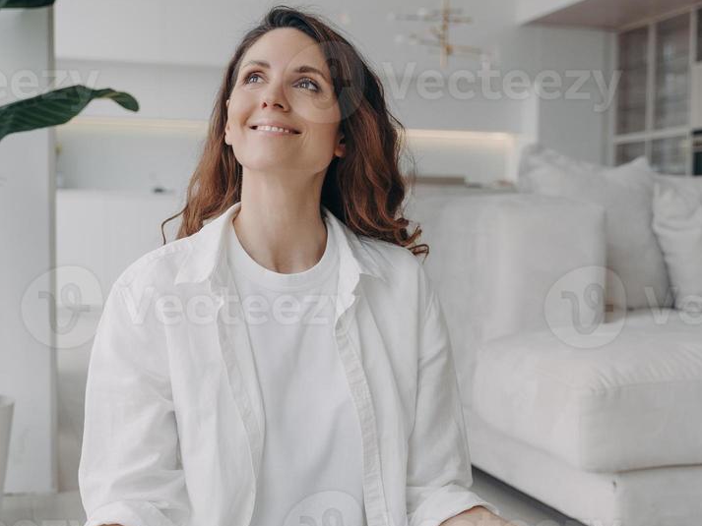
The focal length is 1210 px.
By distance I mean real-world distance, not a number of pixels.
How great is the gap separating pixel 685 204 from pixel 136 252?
525 cm

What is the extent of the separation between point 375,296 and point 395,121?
0.90 ft

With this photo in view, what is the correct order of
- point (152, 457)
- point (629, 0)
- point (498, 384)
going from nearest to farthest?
point (152, 457) → point (498, 384) → point (629, 0)

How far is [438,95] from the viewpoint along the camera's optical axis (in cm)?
846

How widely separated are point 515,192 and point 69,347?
368 cm

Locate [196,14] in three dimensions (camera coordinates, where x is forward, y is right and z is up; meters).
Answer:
(7.91, -0.98, 1.59)

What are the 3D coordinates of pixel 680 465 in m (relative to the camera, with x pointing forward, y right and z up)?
(2.45, 0.68, -0.42)

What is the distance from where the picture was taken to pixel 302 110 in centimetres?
156

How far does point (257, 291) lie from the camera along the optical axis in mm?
1564

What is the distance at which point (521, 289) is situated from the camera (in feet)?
9.58

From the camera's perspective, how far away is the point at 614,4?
25.8 feet

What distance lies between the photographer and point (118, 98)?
9.13 ft

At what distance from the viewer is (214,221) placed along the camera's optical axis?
1.60 metres

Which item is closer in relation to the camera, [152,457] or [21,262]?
[152,457]

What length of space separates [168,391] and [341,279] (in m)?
0.27

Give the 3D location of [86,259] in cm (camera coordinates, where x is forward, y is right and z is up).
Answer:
(795, -172, 2)

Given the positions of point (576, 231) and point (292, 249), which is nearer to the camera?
point (292, 249)

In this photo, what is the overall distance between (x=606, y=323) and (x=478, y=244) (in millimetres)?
388

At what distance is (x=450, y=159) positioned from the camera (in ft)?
28.9

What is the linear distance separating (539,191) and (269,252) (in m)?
1.85

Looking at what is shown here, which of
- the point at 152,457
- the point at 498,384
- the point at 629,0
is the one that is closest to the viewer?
the point at 152,457

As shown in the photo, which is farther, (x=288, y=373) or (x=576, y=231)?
(x=576, y=231)

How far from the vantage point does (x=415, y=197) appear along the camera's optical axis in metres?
3.55
